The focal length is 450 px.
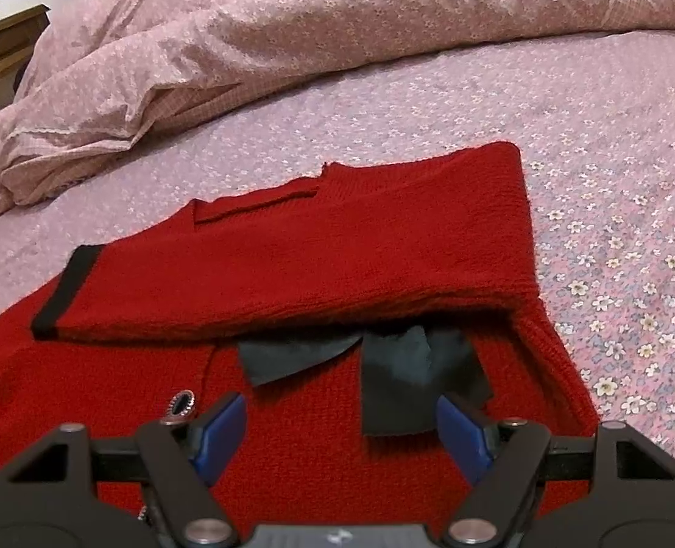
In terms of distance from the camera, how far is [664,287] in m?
0.220

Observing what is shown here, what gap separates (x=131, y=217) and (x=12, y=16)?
73.79 inches

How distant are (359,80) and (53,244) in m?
0.483

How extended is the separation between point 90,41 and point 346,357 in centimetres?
118.4

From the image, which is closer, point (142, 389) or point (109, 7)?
point (142, 389)

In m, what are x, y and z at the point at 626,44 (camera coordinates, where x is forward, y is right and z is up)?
(0.506, 0.424, 0.345)

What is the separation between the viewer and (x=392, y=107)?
0.506m

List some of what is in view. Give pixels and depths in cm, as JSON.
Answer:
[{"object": "pink floral bedsheet", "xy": [669, 189], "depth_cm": 27.6}, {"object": "rumpled pink duvet", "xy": [335, 25], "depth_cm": 57.7}, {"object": "small red knit sweater", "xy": [322, 257], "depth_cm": 30.7}]

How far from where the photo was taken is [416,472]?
0.613 ft

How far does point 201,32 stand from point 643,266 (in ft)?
2.079

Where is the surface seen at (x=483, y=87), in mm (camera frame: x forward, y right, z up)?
(485, 171, 222)

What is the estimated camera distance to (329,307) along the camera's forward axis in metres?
0.251

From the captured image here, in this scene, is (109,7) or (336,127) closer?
(336,127)

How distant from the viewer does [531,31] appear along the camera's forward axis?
0.573m

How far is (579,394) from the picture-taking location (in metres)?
0.176

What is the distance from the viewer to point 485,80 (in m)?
0.495

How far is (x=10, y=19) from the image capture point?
4.539ft
